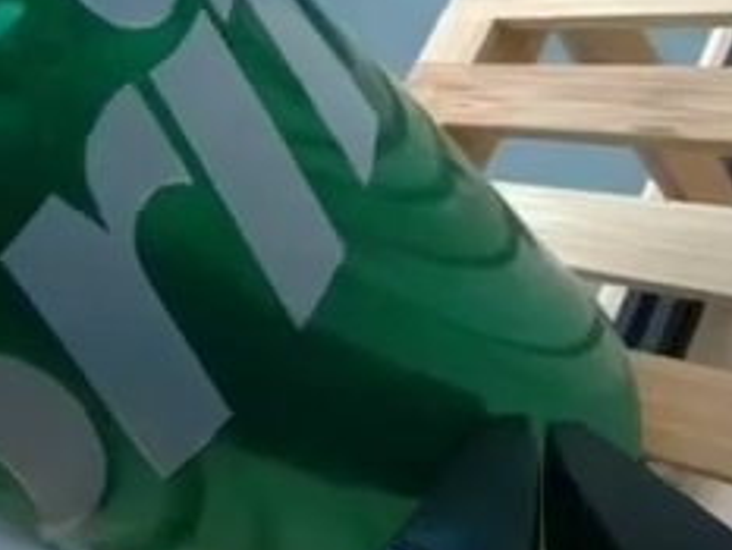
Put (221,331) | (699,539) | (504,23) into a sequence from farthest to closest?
(504,23), (221,331), (699,539)

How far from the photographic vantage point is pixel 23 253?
0.281ft

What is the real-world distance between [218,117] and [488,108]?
113 millimetres

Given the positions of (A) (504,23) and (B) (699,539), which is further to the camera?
(A) (504,23)

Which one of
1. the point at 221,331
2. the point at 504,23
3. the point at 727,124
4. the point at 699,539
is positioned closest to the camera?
the point at 699,539

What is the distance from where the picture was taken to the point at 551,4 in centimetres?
20.5

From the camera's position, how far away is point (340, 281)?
0.104m

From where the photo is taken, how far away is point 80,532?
10.0 centimetres

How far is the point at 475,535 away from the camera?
0.246 feet

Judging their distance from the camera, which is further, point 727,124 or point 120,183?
point 727,124

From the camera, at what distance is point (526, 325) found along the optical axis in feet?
0.407

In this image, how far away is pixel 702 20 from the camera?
0.181 meters

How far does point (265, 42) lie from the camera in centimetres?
10.0

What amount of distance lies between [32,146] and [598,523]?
54 mm

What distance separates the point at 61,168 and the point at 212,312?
19mm

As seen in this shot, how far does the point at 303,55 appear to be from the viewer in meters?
0.105

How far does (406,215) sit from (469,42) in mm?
113

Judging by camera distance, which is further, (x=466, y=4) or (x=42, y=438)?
(x=466, y=4)

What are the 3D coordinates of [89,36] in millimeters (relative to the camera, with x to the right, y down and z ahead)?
(-23, -20, 86)

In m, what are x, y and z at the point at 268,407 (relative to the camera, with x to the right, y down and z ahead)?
(-0.009, 0.013, 0.102)

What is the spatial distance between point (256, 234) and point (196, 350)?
0.040 feet

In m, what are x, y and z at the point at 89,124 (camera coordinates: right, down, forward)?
(-0.023, -0.013, 0.087)

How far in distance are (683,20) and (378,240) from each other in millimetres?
105
